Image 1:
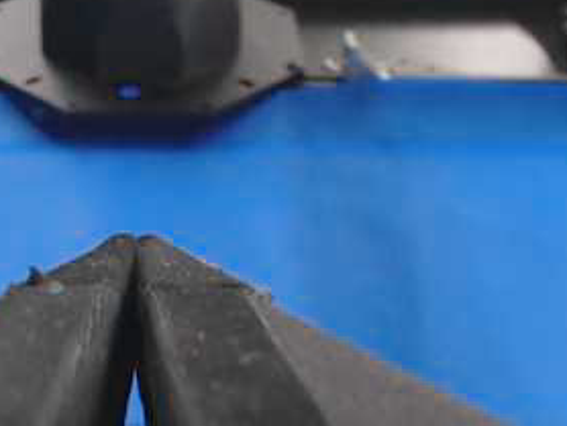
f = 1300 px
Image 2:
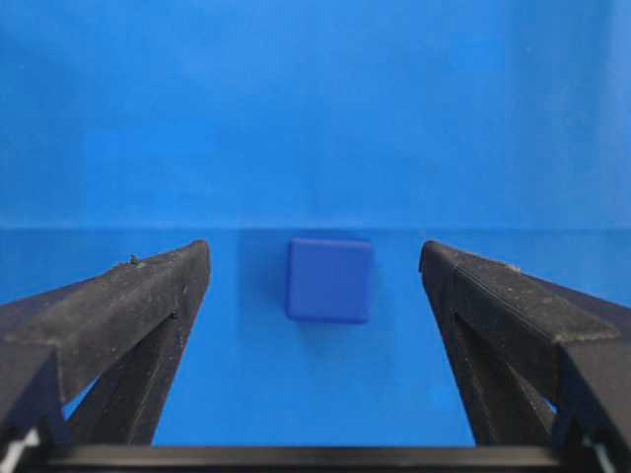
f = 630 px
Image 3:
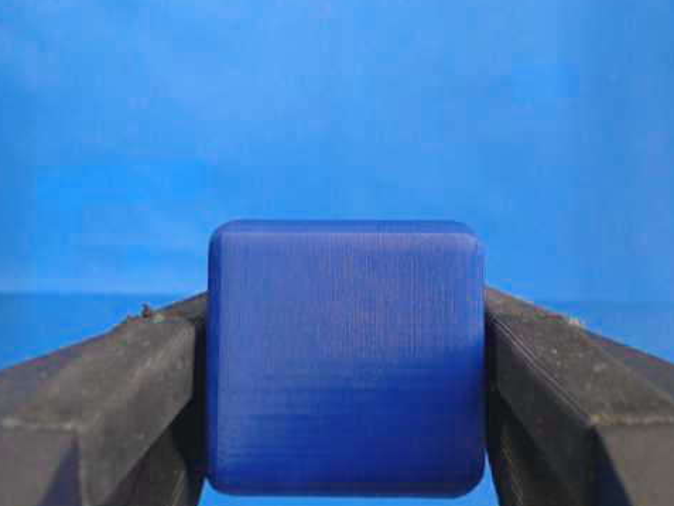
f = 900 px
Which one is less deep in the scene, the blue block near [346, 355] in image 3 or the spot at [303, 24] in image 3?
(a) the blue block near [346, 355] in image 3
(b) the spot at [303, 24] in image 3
a
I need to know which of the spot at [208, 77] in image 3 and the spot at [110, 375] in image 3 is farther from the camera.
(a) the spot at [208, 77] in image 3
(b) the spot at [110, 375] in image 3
a
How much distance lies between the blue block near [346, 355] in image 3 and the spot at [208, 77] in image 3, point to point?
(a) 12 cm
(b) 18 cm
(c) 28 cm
c
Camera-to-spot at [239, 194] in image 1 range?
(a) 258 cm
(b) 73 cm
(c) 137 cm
b
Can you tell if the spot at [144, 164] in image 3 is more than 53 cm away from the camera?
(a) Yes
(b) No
b
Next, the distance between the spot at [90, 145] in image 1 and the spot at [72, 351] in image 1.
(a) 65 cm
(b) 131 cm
a
